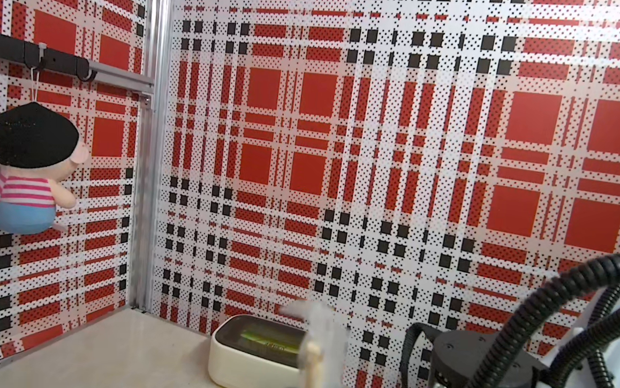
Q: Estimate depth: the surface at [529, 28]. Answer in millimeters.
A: Estimated at 567 mm.
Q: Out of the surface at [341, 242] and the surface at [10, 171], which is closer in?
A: The surface at [10, 171] is closer to the camera.
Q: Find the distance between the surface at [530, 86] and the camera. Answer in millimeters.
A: Roughly 572 mm.
